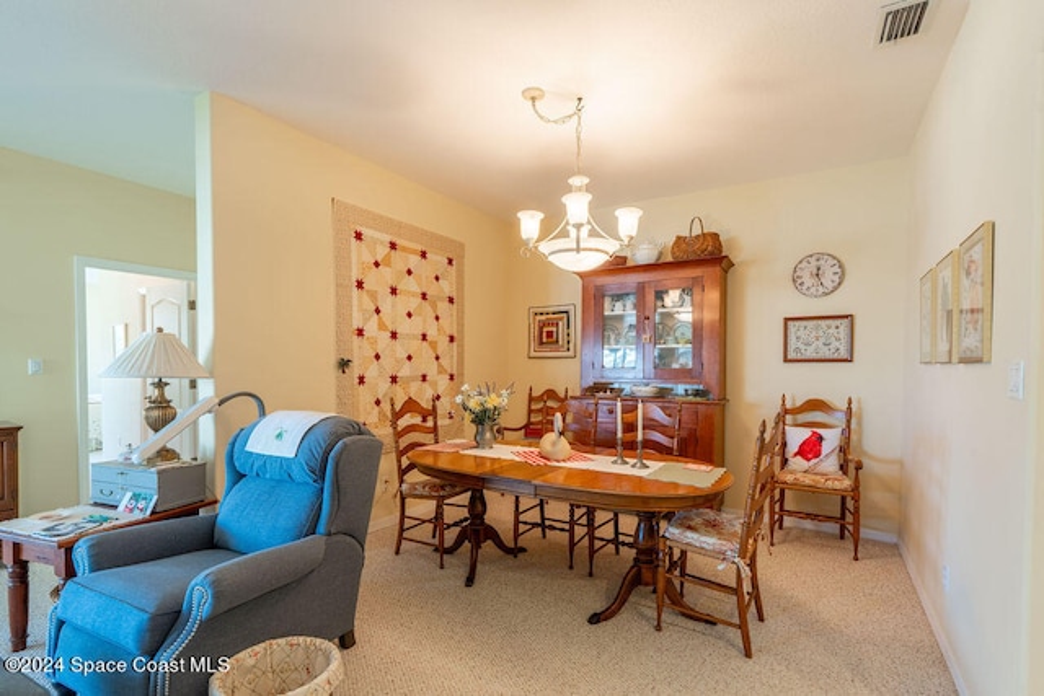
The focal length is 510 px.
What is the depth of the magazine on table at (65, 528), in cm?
212.7
